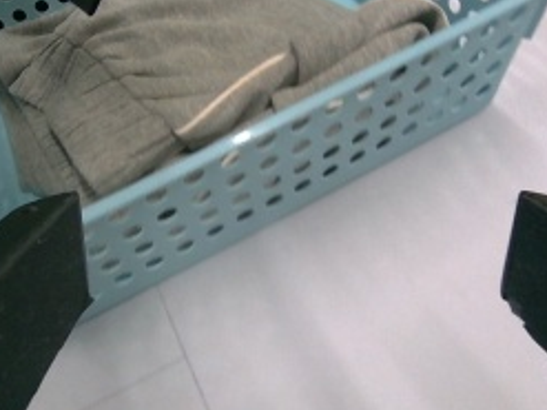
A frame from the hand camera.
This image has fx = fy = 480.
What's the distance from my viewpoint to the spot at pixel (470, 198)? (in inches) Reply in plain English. It's about 9.3 in away.
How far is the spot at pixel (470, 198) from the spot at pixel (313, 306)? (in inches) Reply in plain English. Around 3.7 in.
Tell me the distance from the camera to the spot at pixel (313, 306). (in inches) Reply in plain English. Depth: 8.5 in.
